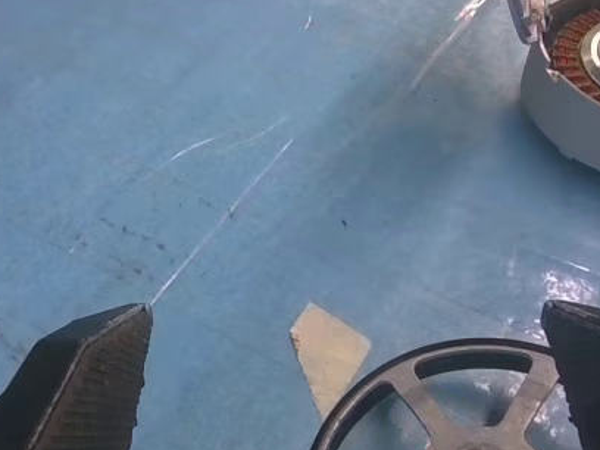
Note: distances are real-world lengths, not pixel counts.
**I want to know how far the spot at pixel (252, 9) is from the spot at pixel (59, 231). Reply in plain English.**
The spot at pixel (252, 9) and the spot at pixel (59, 231) are 15.1 cm apart.

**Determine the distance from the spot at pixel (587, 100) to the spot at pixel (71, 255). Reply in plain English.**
A straight line from the spot at pixel (587, 100) to the spot at pixel (71, 255) would be 18.9 cm long.

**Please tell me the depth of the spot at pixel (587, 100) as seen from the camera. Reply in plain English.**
In this image, the depth of the spot at pixel (587, 100) is roughly 20.1 cm.

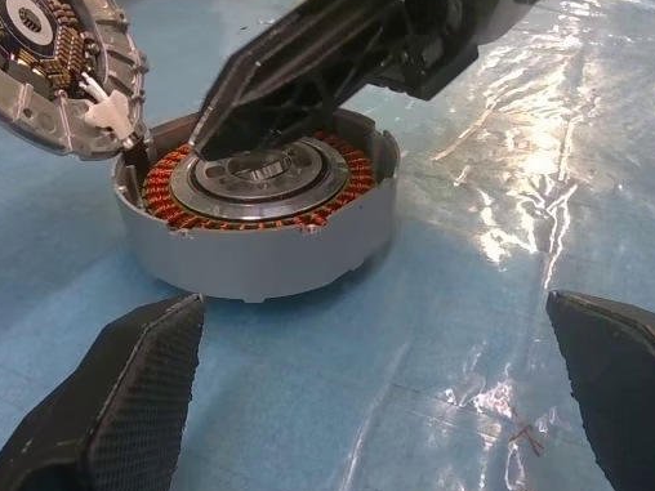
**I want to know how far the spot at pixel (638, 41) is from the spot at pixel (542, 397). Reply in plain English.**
The spot at pixel (638, 41) and the spot at pixel (542, 397) are 38.4 cm apart.

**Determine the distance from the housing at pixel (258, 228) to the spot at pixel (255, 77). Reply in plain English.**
A straight line from the housing at pixel (258, 228) to the spot at pixel (255, 77) would be 4.1 cm long.

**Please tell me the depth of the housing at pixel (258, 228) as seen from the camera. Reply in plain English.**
In this image, the depth of the housing at pixel (258, 228) is roughly 14.6 cm.

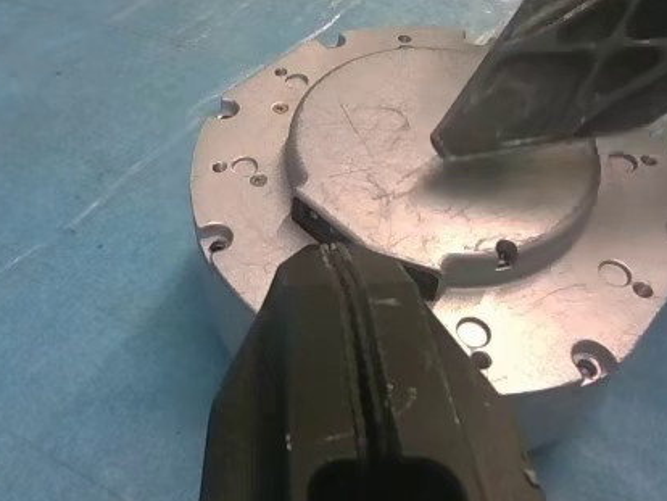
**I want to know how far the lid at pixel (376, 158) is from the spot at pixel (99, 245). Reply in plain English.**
The lid at pixel (376, 158) and the spot at pixel (99, 245) are 8.0 cm apart.

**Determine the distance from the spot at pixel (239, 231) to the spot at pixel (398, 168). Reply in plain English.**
A straight line from the spot at pixel (239, 231) to the spot at pixel (398, 168) would be 3.1 cm long.

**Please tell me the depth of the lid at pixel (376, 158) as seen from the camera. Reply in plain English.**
In this image, the depth of the lid at pixel (376, 158) is roughly 11.9 cm.

